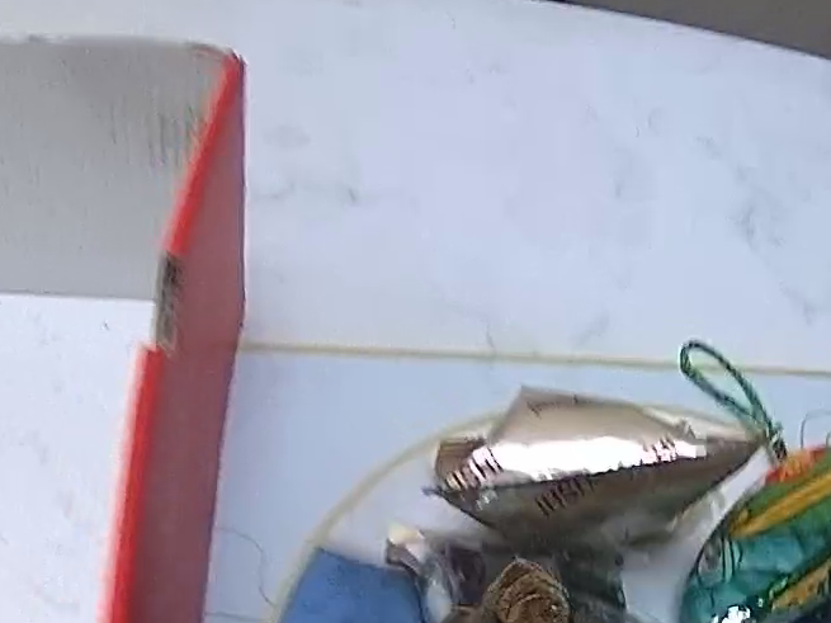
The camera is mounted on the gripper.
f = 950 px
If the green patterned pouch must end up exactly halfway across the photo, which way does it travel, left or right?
left
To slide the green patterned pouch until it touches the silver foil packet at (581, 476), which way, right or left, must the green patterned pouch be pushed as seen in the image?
left
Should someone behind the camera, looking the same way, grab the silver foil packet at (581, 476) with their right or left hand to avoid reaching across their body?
right
